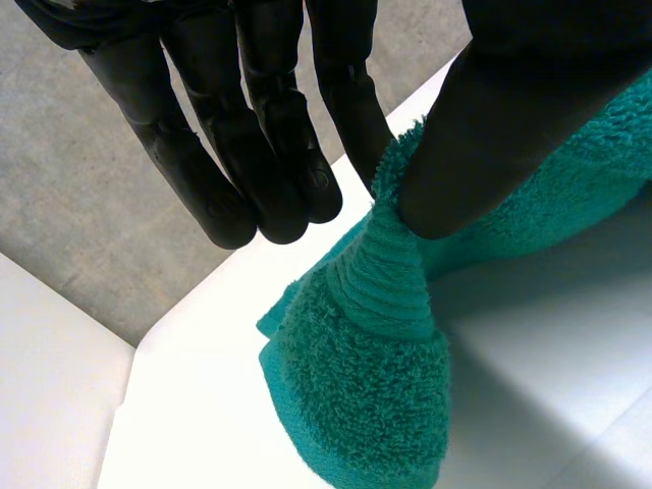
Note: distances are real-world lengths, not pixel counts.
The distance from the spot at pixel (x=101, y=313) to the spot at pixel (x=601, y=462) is 65.1 cm.
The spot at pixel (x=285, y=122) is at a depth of 13.7 cm.
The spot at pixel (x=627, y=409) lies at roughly 13.4 cm from the camera.
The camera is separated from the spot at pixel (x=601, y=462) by 12.8 cm.
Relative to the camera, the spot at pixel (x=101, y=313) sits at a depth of 61.1 cm.
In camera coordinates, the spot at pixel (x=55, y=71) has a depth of 50.7 cm.
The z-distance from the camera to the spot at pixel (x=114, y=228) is 58.6 cm.
